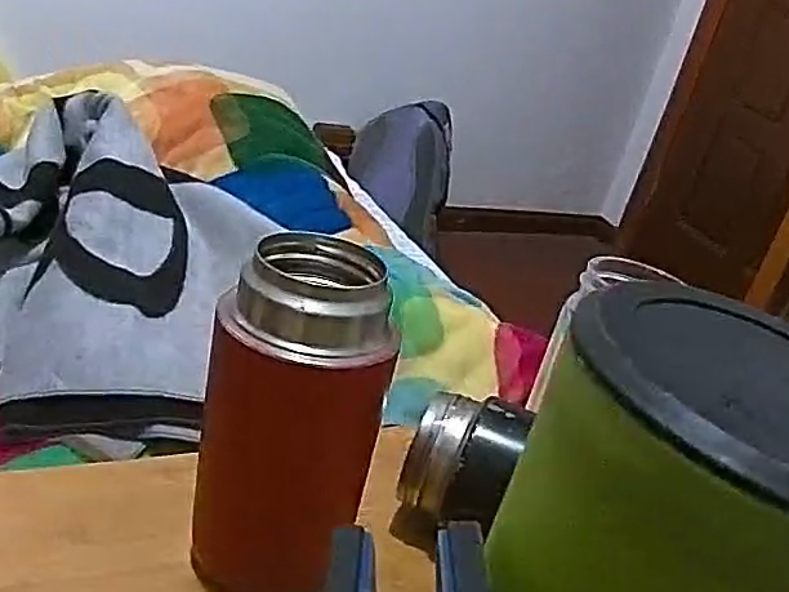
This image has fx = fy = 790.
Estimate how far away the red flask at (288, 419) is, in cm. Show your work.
Actual size ≈ 5.7 cm
Endpoints: (204, 406), (377, 433)
Apparent size = √((377 - 204)² + (433 - 406)²) = 175 px
Distance = focal length · actual size / apparent size = 790 · 5.7 / 175 = 25.7 cm
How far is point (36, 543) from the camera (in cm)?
27.4
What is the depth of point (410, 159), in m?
1.841
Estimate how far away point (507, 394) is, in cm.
64.8
